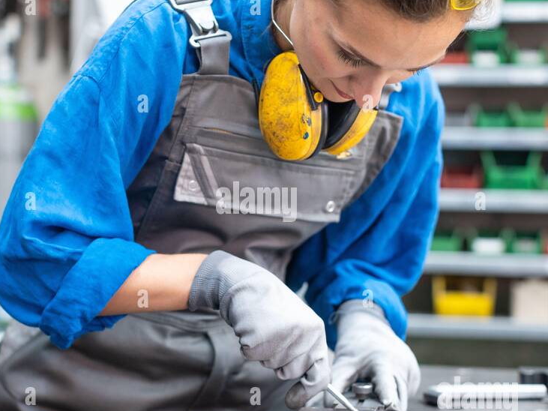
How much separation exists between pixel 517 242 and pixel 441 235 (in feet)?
1.01

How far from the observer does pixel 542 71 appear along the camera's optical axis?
3.47 meters

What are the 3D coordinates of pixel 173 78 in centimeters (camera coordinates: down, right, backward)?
(-17, -13, -111)

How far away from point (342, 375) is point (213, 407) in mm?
204

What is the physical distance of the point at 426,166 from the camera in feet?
4.67

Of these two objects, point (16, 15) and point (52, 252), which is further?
point (16, 15)

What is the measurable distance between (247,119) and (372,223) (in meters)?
0.37

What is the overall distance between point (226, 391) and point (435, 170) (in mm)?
515

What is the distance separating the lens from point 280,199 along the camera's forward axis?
1242 millimetres

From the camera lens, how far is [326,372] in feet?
3.51

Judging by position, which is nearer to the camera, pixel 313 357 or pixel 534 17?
pixel 313 357

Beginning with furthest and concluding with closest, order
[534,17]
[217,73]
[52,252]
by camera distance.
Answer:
[534,17] → [217,73] → [52,252]

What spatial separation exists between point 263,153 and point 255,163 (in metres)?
0.02

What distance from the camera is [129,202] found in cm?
122

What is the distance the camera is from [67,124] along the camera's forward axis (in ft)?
3.40

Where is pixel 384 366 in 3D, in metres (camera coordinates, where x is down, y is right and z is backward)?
(0.23, 0.16, -1.23)

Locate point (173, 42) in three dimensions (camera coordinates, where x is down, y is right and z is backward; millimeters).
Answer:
(-213, -131, -1115)

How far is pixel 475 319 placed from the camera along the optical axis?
350 cm

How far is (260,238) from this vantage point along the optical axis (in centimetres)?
128

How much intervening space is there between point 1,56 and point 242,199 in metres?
2.56

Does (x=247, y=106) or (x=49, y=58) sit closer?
(x=247, y=106)

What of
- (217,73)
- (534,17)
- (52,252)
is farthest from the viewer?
(534,17)

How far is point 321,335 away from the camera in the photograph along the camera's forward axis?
3.42 feet
